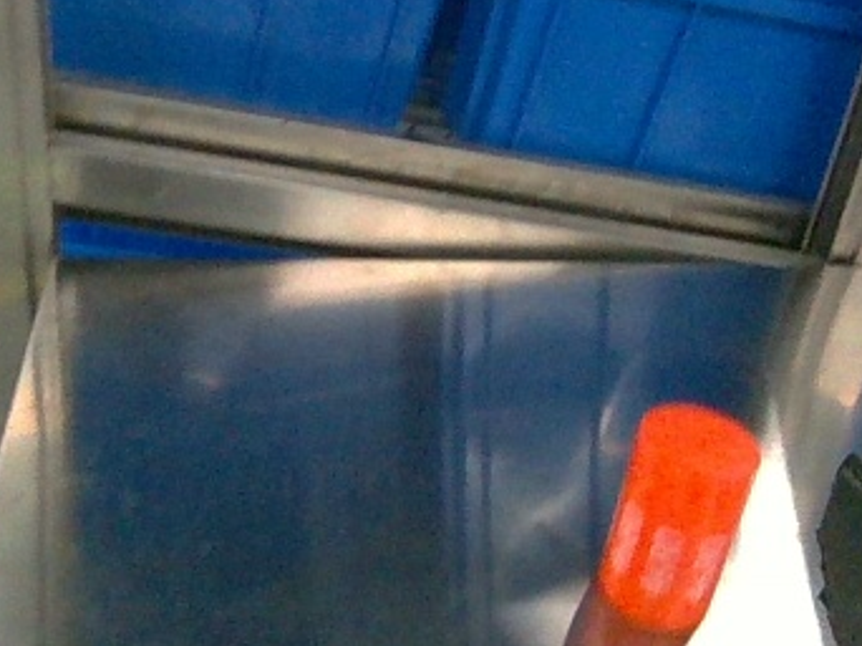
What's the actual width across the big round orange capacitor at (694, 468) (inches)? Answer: 1.7 inches
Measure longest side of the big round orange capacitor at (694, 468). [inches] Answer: 3.7 inches
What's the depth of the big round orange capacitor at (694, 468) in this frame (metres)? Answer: 0.388 metres
